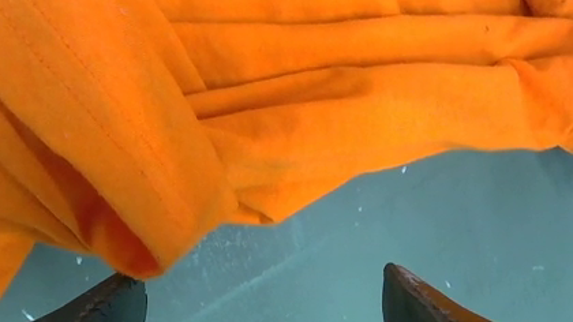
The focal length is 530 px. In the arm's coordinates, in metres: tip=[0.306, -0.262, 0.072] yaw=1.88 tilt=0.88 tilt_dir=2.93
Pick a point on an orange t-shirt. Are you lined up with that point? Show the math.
Orange t-shirt: pixel (224, 60)
Going straight down, the gripper lands at: (184, 244)
Error right in the image ≈ 0.012 m
Error up in the image ≈ 0.066 m
Image right, in the arm's axes = (cos(yaw), sin(yaw)) = (cos(1.88), sin(1.88)) = (-0.304, 0.953)
Image up, in the arm's axes = (-sin(yaw), cos(yaw)) = (-0.953, -0.304)
Move = error right · image right + error up · image up = 0.012 · (-0.304, 0.953) + 0.066 · (-0.953, -0.304) = (-0.067, -0.009) m
New position = tip + move = (0.306, -0.262) + (-0.067, -0.009) = (0.239, -0.271) m
Length of the move = √((-0.067)² + (-0.009)²) = 0.068 m
Lined up (within 0.02 m)? 0.068 ≥ 0.02, so no
